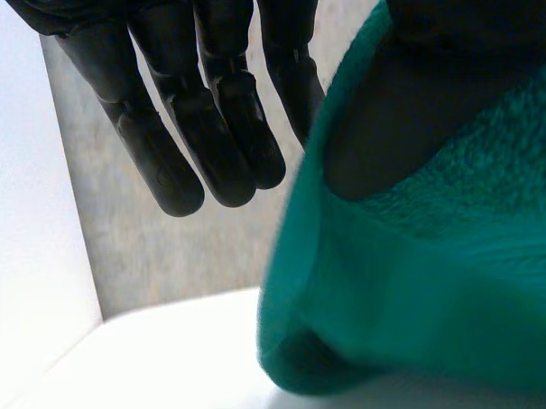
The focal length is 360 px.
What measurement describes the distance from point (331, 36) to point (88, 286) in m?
0.559

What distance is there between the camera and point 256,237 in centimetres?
59.5

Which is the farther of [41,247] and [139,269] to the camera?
[139,269]

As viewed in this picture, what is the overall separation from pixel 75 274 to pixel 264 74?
0.425 metres

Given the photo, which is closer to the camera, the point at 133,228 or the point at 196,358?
the point at 196,358

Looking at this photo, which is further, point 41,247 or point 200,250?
point 200,250

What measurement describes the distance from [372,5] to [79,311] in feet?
2.165

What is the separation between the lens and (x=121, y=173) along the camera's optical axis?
57.7 centimetres

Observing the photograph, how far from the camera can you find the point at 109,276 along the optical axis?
0.584m

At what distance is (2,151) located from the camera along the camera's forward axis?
1.401 feet

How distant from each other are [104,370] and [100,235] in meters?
0.251

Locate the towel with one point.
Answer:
(436,297)

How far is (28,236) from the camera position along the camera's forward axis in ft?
1.434

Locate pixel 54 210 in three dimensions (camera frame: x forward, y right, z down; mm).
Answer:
(503, -311, 8)

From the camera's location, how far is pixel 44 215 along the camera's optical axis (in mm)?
477

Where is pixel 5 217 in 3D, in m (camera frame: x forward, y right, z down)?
(0.407, -0.309, 0.015)

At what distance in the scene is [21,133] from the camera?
18.43 inches

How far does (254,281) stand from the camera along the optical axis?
0.598m
